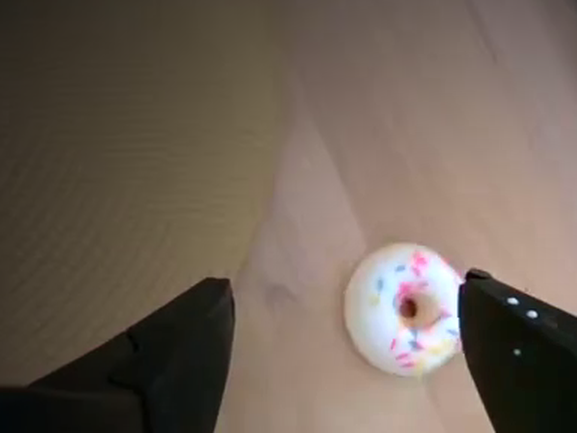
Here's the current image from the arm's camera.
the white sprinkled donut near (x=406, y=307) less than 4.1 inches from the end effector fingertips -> yes
